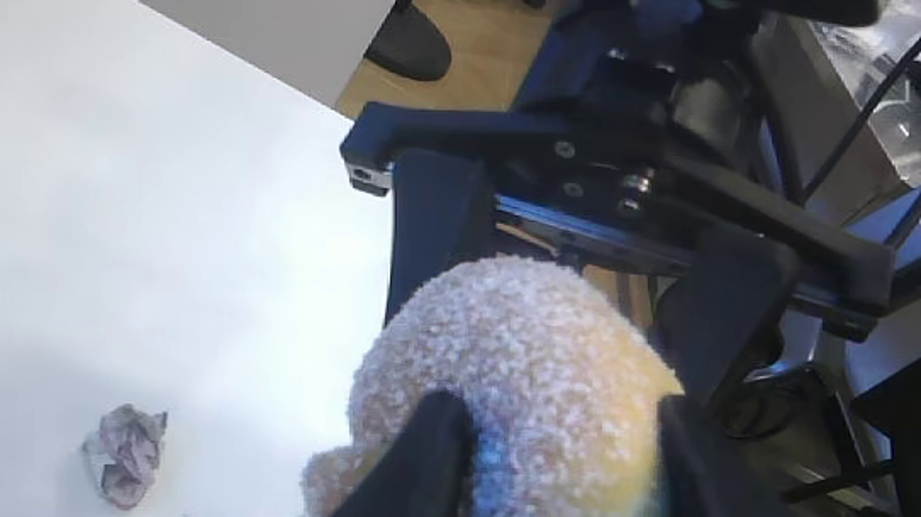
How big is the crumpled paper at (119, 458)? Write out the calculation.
True size ~ 4.3 cm
Edges: (111, 503), (130, 405)
Size in the image = sqrt((130 - 111)**2 + (503 - 405)**2) = 100 px
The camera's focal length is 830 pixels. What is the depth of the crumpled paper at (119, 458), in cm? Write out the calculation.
Distance from the camera = focal length * true size / size in the image = 830 * 4.3 / 100 = 35.7 cm
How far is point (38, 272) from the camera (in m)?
0.44
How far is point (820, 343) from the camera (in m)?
0.41
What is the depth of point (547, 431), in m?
0.09
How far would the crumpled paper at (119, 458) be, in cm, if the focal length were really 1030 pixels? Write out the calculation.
Distance from the camera = focal length * true size / size in the image = 1030 * 4.3 / 100 = 44.3 cm
